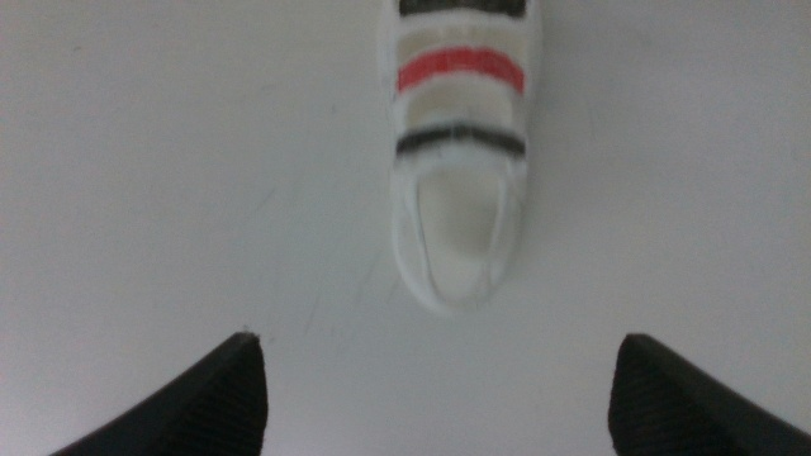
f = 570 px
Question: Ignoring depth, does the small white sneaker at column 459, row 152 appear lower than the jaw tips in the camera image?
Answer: No.

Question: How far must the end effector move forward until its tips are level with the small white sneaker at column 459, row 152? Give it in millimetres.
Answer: Approximately 86 mm.

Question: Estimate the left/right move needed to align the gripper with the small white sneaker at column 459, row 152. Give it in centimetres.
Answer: Just about 1.2 cm right.

